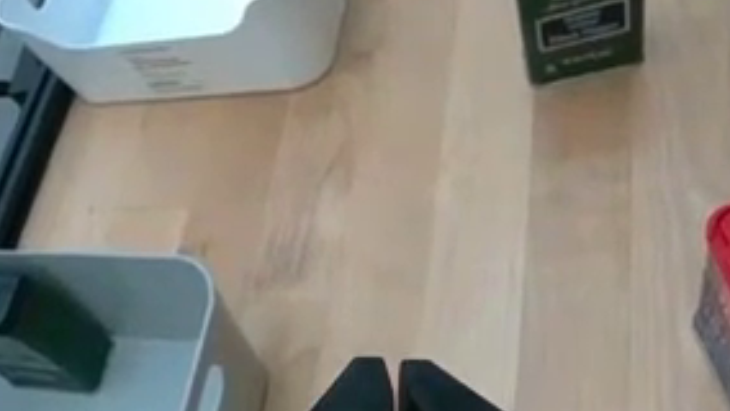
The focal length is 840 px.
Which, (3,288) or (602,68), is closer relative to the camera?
(3,288)

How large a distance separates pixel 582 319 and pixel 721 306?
0.246 feet

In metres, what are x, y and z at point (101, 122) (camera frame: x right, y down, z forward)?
(-0.169, -0.053, 0.527)

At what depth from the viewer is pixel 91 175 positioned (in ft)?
1.655

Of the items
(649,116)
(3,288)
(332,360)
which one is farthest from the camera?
(649,116)

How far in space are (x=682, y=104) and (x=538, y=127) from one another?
0.227 feet

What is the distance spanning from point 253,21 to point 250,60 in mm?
33

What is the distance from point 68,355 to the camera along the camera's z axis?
1.285 ft

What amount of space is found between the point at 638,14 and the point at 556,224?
10.9 centimetres

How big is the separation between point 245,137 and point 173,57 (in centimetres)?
6.2

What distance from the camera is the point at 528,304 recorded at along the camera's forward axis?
386 mm

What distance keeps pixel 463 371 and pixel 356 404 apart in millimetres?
297

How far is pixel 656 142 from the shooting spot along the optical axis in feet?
1.363

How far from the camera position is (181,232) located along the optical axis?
0.462m

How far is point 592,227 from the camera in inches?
15.72

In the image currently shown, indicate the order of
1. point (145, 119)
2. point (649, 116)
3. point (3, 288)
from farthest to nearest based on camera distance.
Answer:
point (145, 119), point (649, 116), point (3, 288)

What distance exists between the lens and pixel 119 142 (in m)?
0.514

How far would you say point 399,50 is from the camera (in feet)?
1.617

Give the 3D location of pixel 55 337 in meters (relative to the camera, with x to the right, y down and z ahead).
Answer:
(-0.146, 0.062, 0.381)

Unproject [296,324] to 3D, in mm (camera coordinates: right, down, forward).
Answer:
(-34, 60, 412)

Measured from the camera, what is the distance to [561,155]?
425mm

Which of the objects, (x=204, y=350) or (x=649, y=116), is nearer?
(x=204, y=350)

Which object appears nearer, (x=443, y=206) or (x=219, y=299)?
(x=219, y=299)
